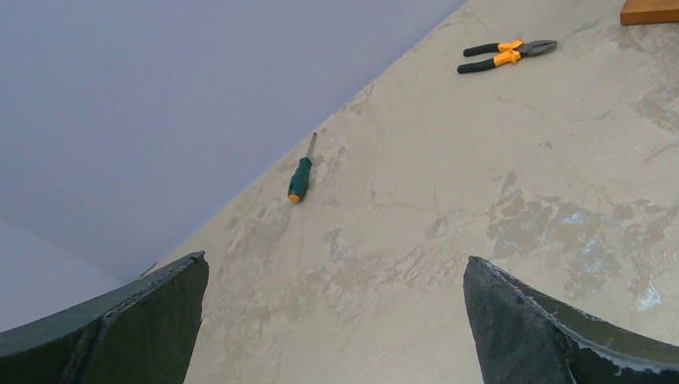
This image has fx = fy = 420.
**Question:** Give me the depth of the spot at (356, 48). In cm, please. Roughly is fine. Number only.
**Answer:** 74

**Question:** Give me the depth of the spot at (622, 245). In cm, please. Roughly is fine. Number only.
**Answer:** 38

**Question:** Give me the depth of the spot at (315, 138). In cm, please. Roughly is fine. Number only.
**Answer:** 76

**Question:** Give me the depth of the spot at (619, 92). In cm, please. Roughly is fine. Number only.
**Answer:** 48

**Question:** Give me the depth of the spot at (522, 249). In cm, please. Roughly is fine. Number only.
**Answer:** 43

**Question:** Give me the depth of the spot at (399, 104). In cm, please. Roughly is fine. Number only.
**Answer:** 69

